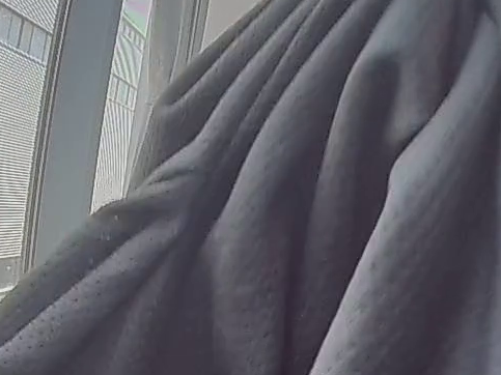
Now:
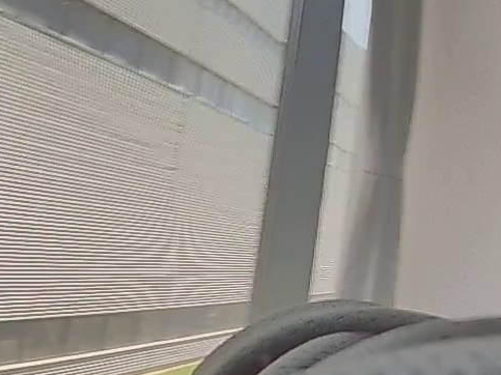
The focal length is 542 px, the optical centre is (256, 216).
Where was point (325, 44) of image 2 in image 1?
out of view
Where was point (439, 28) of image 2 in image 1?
out of view
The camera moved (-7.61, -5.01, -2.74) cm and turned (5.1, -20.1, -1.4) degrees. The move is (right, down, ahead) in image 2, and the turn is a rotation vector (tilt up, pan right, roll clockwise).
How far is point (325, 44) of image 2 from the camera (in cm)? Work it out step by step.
Match in image 1: out of view, so can't triangulate
Depth ≈ 156.5 cm
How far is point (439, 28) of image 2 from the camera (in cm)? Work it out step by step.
Match in image 1: out of view, so can't triangulate
Depth ≈ 195.9 cm
